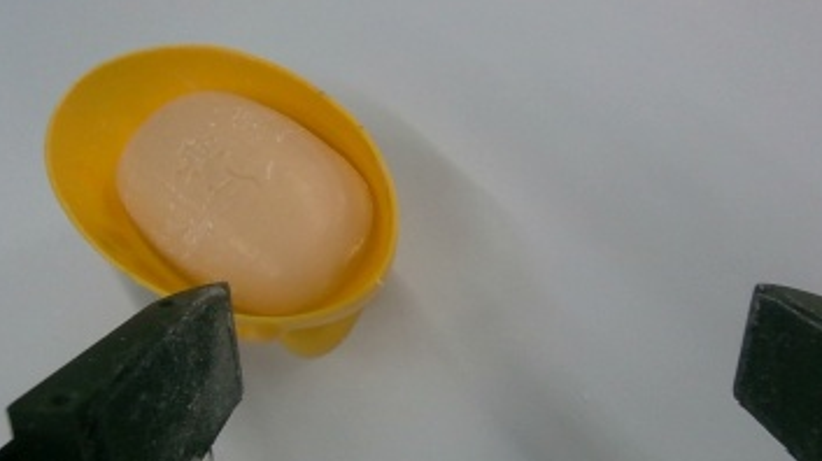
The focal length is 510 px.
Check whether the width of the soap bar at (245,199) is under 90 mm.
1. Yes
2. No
1.
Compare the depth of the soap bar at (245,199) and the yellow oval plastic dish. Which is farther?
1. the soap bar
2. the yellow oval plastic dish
2.
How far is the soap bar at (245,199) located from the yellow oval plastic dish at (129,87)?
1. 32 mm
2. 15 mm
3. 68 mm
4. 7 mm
3.
